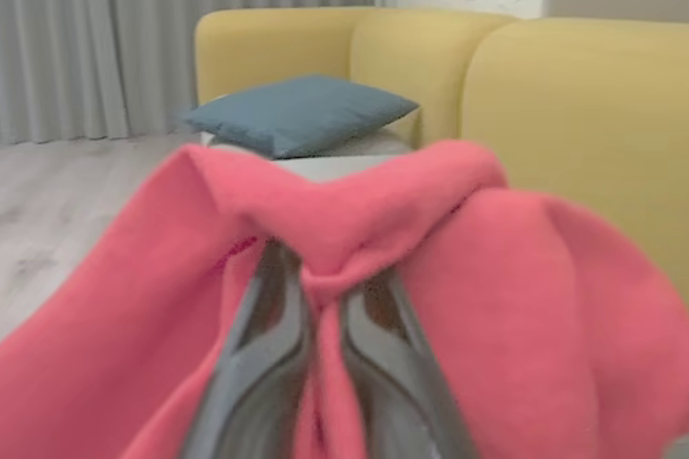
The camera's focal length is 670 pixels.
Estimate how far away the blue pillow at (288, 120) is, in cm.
180.5
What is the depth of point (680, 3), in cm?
130.2
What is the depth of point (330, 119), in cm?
168.5
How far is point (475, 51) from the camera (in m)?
1.596
